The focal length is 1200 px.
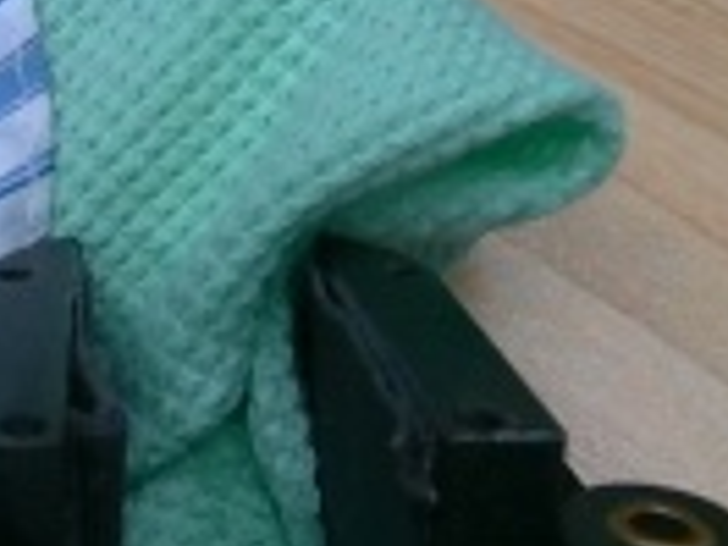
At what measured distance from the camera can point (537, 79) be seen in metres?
0.092

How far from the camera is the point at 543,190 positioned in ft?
0.320

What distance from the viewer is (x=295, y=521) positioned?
0.293ft

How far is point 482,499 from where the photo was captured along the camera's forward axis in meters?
0.071

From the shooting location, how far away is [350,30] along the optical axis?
0.097 m

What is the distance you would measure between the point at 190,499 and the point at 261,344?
13mm

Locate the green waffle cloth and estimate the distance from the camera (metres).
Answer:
(250,68), 0.097 metres

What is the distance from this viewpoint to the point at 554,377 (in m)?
0.122

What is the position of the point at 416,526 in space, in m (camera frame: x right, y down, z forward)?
(0.003, 0.015, 0.072)

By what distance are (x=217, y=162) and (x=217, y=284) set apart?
0.034 ft

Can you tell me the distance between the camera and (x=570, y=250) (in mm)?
129

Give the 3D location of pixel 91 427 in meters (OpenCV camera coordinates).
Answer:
(-0.017, 0.010, 0.073)

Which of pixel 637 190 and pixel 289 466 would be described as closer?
pixel 289 466

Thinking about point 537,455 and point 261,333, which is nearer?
point 537,455

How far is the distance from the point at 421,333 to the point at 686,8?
0.080 metres

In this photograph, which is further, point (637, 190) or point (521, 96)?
point (637, 190)

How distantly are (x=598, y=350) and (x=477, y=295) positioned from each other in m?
0.013

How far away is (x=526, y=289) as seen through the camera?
0.126 m
